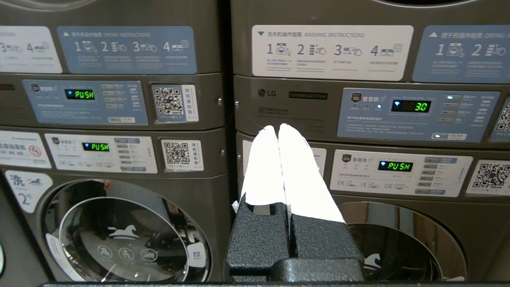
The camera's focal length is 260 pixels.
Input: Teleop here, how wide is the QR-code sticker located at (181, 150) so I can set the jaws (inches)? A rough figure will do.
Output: Just about 4 in.
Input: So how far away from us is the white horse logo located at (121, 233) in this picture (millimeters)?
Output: About 801 mm from the camera.
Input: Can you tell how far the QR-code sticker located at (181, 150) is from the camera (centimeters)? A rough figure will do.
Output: It's 65 cm away.
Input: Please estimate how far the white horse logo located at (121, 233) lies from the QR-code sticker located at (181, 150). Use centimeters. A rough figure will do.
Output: They're about 38 cm apart.
